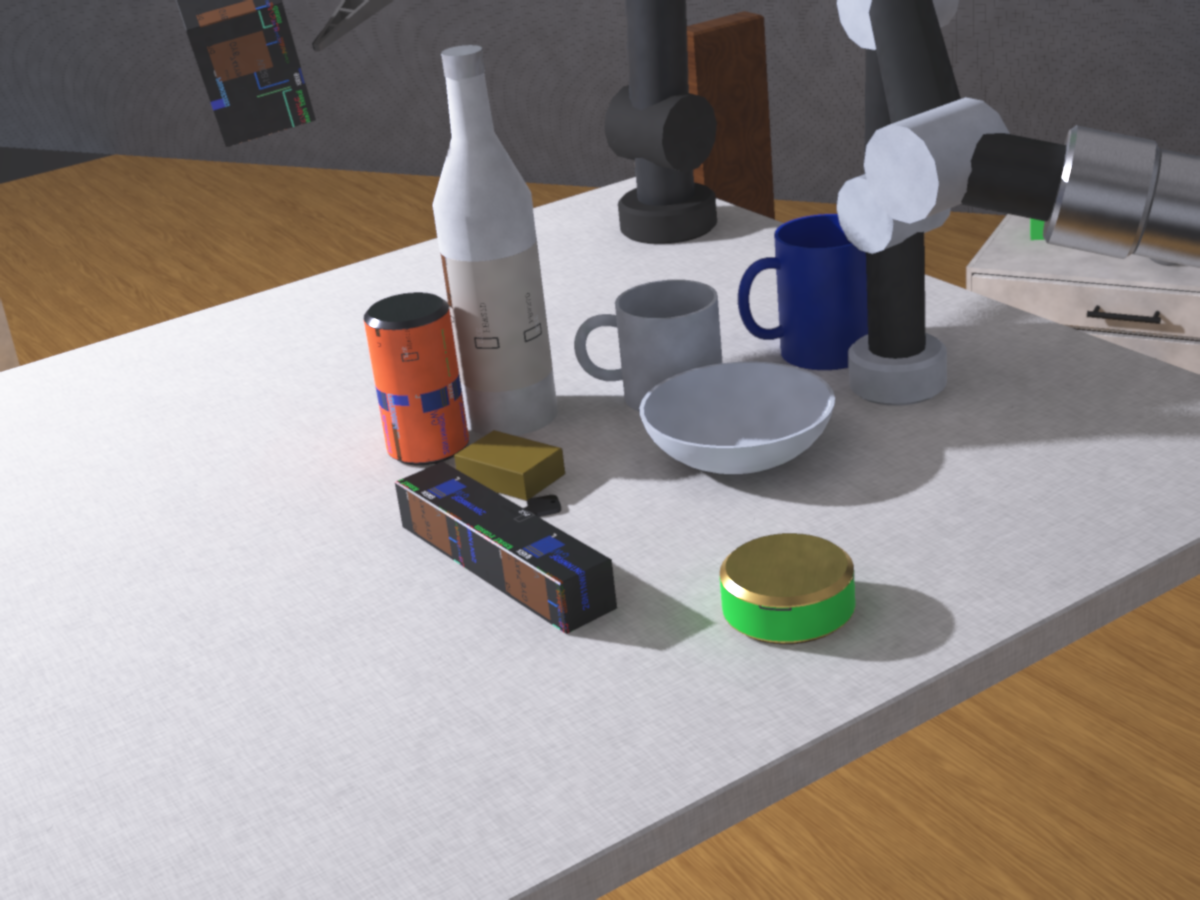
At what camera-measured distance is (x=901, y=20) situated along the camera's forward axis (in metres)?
1.11

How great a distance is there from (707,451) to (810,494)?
0.08m

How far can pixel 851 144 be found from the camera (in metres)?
4.30

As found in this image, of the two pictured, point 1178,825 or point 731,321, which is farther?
point 1178,825

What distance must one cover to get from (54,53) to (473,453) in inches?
183.75

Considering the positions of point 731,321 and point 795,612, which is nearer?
point 795,612

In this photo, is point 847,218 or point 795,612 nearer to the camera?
point 795,612

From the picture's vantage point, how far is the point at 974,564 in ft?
3.61

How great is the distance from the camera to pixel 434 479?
3.932ft

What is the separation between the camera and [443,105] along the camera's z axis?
4821 mm

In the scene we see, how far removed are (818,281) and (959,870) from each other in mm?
1072

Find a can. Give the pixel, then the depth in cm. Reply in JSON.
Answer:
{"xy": [787, 588], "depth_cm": 103.2}

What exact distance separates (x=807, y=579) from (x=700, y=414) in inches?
11.56

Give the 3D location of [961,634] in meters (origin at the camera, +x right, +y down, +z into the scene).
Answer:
(0.223, 0.114, 1.031)

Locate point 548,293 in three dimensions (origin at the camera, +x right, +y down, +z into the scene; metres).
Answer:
(-0.049, -0.150, 1.600)

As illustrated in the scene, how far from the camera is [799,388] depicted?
1.29 metres

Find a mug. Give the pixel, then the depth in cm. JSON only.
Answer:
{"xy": [657, 338], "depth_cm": 131.0}

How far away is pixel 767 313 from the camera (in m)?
1.50

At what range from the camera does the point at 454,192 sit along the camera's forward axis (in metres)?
1.25
